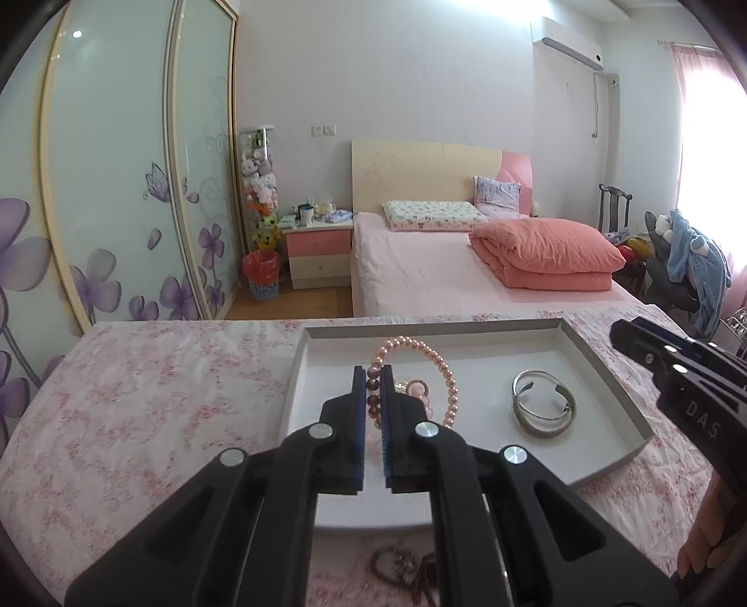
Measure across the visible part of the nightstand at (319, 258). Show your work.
Physical size ≈ 45.6 cm
Edge pixels: (317, 221), (322, 287)
Apparent size = √((322 - 317)² + (287 - 221)²) = 66 px
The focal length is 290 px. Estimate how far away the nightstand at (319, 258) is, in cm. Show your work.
Distance = focal length · physical size / apparent size = 290 · 45.6 / 66 = 200.4 cm
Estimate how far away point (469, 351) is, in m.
0.31
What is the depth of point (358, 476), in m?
0.06
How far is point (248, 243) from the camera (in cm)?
209.7
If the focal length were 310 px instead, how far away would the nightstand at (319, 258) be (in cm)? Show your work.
Distance = focal length · physical size / apparent size = 310 · 45.6 / 66 = 214.2 cm
